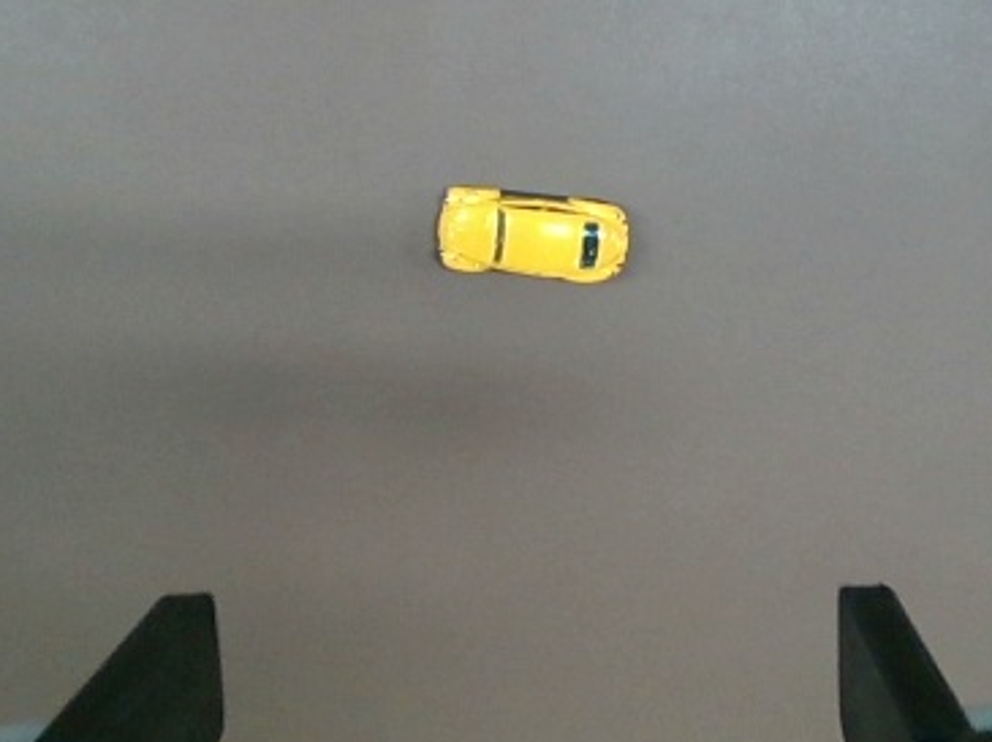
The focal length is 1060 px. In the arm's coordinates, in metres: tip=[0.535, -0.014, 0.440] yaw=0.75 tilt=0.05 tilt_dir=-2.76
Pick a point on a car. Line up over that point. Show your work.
Car: pixel (561, 237)
Spot straight below the gripper: (608, 256)
Gap right in the image ≈ -0.025 m
Gap up in the image ≈ 0.011 m
Image right, in the arm's axes = (cos(yaw), sin(yaw)) = (cos(0.75), sin(0.75)) = (0.732, 0.682)
Image up, in the arm's axes = (-sin(yaw), cos(yaw)) = (-0.682, 0.732)
Move = gap right · image right + gap up · image up = -0.025 · (0.732, 0.682) + 0.011 · (-0.682, 0.732) = (-0.026, -0.009) m
Target = tip + move = (0.535, -0.014) + (-0.026, -0.009) = (0.509, -0.023) m
Length of the move = √((-0.026)² + (-0.009)²) = 0.028 m
Lined up to begin with (within 0.02 m)? 0.028 ≥ 0.02, so no
